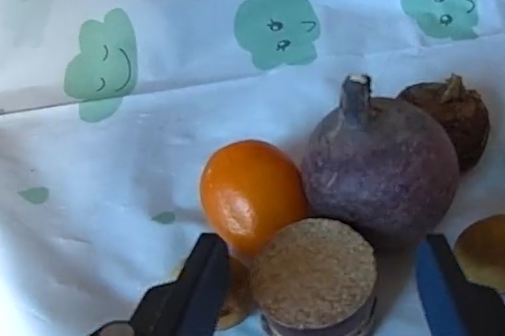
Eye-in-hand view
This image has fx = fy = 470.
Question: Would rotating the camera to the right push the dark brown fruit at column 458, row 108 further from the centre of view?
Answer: no

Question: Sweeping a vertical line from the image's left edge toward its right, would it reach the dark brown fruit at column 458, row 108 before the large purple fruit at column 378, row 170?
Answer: no

